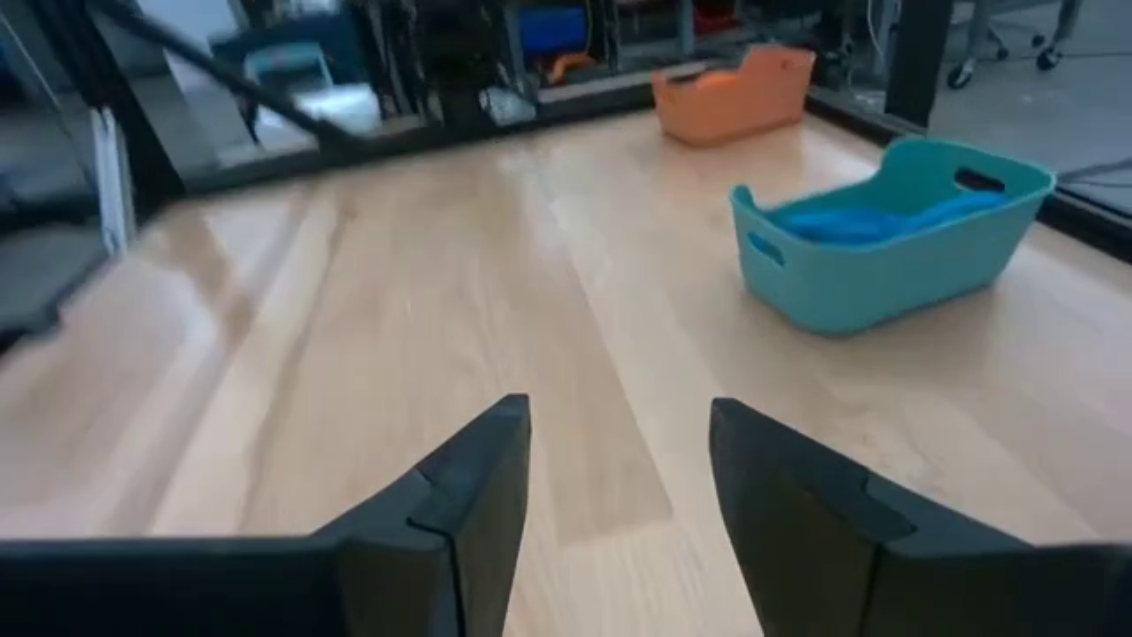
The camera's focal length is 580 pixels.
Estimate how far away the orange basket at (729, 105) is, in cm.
56.9
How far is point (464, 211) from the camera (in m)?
0.524
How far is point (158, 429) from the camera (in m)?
0.324
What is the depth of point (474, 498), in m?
0.067
